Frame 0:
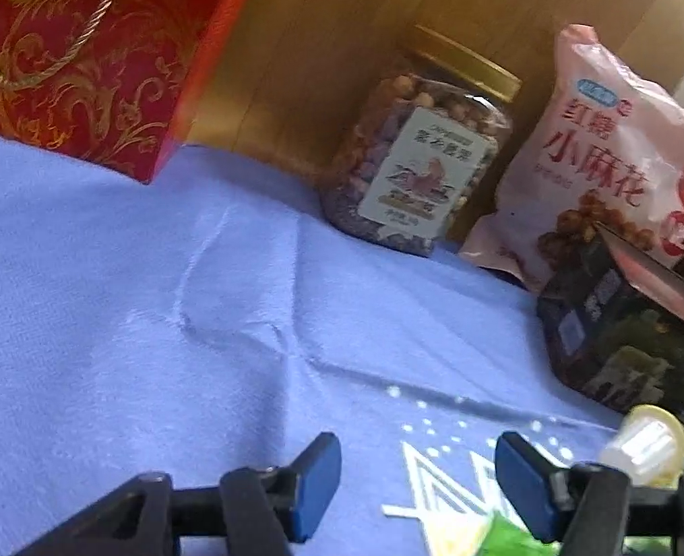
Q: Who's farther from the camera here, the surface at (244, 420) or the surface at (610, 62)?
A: surface at (610, 62)
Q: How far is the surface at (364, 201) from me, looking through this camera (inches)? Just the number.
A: 13.7
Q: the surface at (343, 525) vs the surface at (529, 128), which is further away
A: surface at (529, 128)
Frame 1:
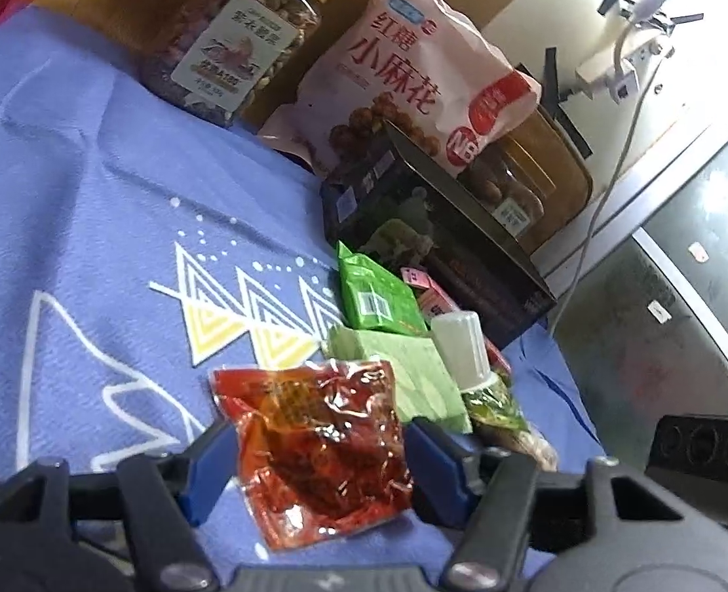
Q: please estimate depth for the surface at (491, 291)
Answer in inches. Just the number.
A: 15.6
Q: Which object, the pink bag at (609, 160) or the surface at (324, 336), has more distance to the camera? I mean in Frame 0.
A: pink bag at (609, 160)
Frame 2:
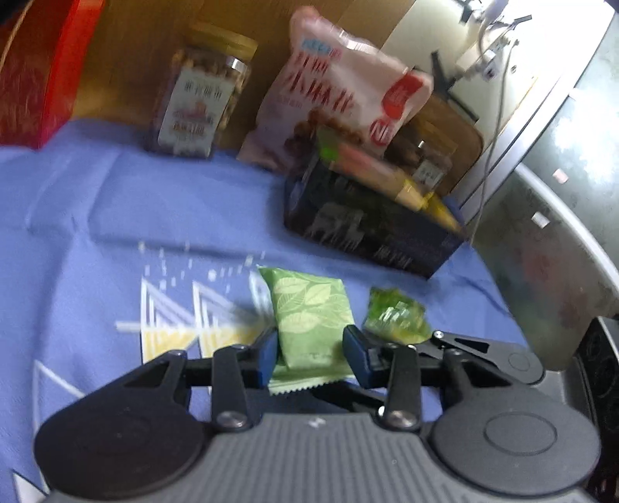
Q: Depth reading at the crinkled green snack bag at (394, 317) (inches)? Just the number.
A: 9.4
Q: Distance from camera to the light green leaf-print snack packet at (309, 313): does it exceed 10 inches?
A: no
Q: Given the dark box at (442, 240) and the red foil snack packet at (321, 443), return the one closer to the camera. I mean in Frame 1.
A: red foil snack packet
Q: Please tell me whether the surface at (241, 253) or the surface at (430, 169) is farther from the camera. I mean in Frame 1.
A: surface at (430, 169)
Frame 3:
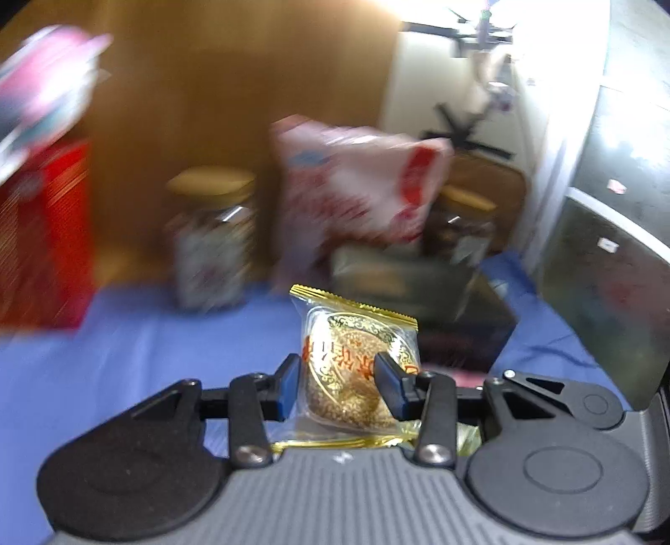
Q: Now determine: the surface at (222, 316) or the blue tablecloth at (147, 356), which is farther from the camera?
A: surface at (222, 316)
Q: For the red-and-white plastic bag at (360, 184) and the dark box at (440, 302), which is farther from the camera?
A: red-and-white plastic bag
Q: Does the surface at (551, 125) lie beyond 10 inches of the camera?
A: yes
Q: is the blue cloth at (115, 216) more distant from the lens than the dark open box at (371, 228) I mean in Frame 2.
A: no
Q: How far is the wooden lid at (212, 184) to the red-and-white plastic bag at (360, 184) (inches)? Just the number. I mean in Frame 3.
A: 6.9
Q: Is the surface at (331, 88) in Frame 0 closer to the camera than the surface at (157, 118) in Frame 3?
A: no
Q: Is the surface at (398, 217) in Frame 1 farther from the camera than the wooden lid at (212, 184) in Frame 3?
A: yes
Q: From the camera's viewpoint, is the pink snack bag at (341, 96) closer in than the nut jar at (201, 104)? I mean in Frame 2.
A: no
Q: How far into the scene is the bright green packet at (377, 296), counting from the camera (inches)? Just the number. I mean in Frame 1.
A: 11.5
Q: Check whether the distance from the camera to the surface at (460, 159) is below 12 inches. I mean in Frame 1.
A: no
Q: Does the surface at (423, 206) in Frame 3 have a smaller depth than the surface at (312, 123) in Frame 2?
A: no
